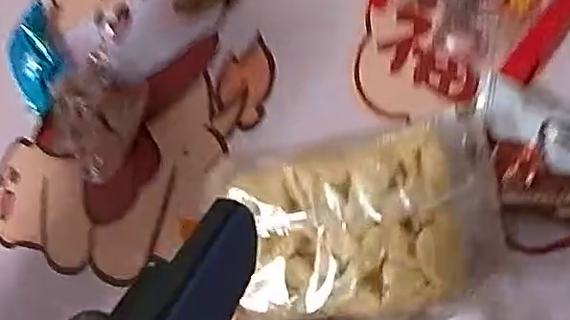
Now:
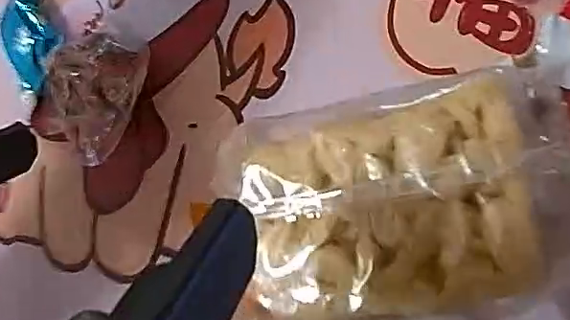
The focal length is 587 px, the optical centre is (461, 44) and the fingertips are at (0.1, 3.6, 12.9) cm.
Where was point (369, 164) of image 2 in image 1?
[328, 193]
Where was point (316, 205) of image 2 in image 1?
[285, 224]
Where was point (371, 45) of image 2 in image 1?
[339, 90]
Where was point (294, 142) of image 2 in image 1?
[269, 171]
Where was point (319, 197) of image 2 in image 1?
[288, 218]
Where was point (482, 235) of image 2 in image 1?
[416, 255]
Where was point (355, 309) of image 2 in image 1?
[314, 311]
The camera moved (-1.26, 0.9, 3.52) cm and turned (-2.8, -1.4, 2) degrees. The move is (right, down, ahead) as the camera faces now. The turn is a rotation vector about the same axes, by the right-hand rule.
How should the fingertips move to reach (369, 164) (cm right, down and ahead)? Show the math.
Match in image 1: (328, 193)
Lens distortion: too large to triangulate
Depth by eye ≈ 15.0 cm
Right of the camera = (x - centre x) · depth / focal length = (369 - 461) · 15.0 / 587 = -2.4 cm
Down from the camera = (y - centre y) · depth / focal length = (164 - 44) · 15.0 / 587 = 3.1 cm
Offset = (right, down, depth) - fingertips = (-2.4, 3.1, 15.0) - (0.1, 3.6, 12.9) = (-2.5, -0.5, 2.1) cm
Would closing now pinch that exact spot? no
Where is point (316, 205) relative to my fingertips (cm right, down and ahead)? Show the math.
Match in image 1: (285, 224)
Lens distortion: too large to triangulate
Depth by eye ≈ 14.9 cm
Right of the camera ≈ -3.9 cm
Down from the camera ≈ 4.3 cm
Offset = (right, down, depth) - fingertips = (-3.9, 4.3, 14.9) - (0.1, 3.6, 12.9) = (-4.0, 0.7, 2.0) cm
Would closing now pinch that exact spot? no
